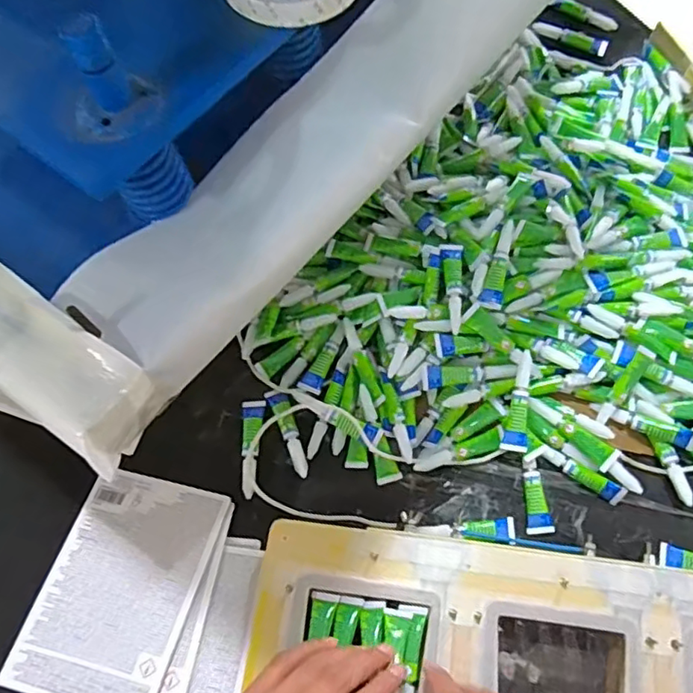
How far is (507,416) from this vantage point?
48.2 centimetres

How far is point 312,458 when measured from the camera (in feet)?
1.619

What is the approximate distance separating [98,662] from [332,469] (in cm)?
21.9

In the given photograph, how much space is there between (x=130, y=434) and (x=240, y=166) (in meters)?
0.192

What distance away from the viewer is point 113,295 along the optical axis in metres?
0.373

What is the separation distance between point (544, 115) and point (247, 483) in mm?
447

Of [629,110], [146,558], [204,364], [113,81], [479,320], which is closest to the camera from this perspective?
[113,81]

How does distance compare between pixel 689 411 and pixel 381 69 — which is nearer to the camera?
pixel 381 69

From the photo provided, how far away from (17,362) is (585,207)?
1.514 ft

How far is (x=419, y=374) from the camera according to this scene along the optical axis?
0.492 m

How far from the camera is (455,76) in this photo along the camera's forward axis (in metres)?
0.453

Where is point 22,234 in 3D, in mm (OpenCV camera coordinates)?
(-209, -71, 395)

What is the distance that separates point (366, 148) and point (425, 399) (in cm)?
20.3

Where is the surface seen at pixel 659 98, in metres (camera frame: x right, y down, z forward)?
(0.323, -0.253, 0.621)

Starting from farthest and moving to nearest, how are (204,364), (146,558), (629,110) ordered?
(629,110)
(146,558)
(204,364)

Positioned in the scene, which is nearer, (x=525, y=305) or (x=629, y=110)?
(x=525, y=305)

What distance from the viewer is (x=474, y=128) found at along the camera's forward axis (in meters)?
0.595

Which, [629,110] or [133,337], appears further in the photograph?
[629,110]

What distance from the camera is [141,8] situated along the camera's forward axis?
0.392 meters

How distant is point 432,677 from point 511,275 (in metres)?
0.322

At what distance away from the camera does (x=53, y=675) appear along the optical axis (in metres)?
0.412

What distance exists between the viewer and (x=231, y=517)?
47.4 cm

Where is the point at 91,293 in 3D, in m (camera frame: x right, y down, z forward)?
(-0.157, -0.032, 0.373)
